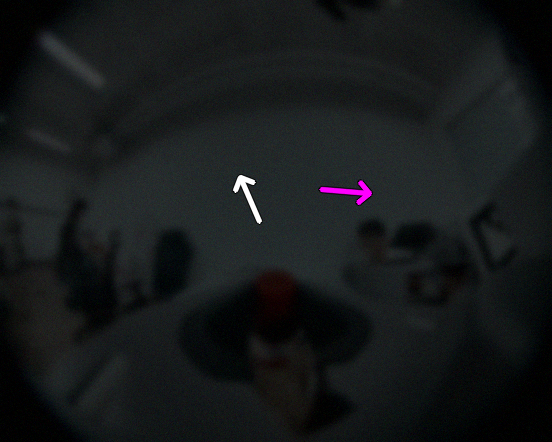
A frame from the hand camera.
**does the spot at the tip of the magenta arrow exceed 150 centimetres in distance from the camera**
No

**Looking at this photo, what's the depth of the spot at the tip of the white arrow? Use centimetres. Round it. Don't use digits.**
One hundred twenty-two centimetres

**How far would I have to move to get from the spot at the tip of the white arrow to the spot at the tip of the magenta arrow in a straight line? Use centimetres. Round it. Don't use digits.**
One hundred twenty-six centimetres

